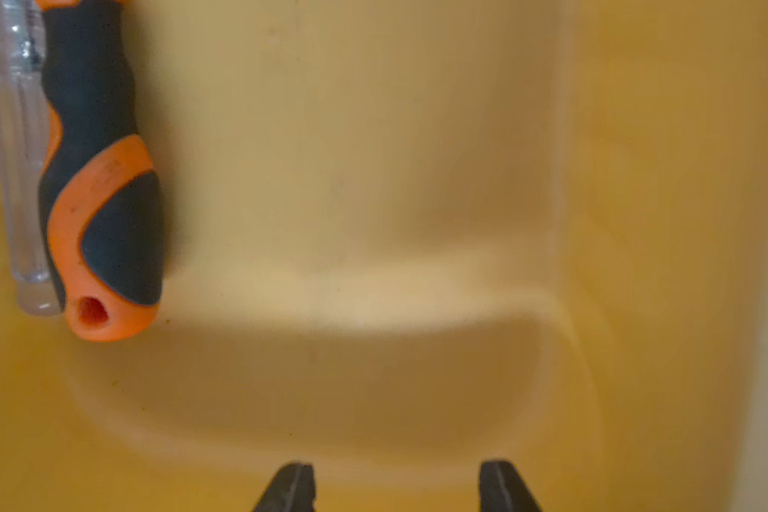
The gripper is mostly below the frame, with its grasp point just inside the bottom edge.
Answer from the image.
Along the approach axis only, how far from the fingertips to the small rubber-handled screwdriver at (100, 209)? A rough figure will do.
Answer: 4 cm.
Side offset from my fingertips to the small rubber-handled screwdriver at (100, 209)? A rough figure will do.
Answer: Around 7 cm to the left.
